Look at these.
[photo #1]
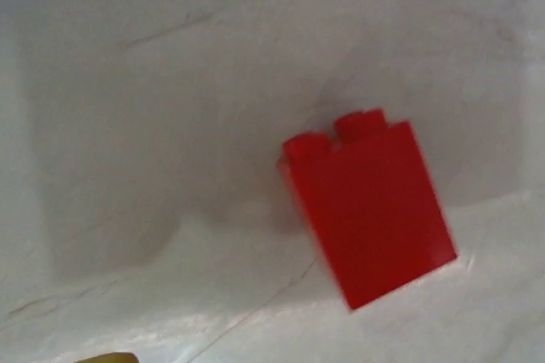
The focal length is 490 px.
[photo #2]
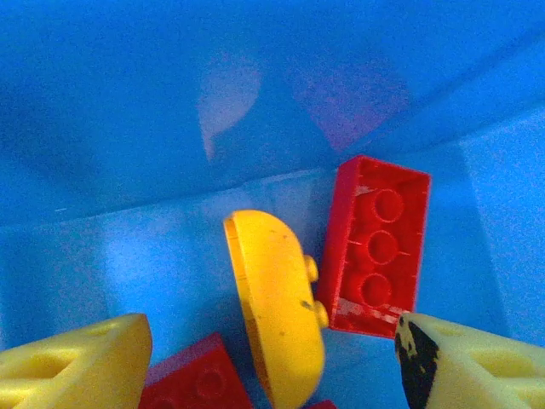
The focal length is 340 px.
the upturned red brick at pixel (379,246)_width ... 3.5 centimetres.
